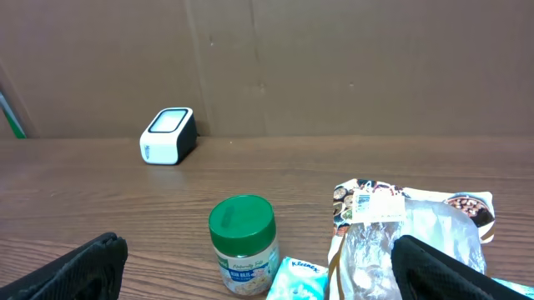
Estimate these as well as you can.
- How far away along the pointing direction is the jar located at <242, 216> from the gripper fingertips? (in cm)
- Approx. 14.5cm
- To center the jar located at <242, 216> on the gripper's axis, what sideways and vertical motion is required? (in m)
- Left: 0.023m, down: 0.102m
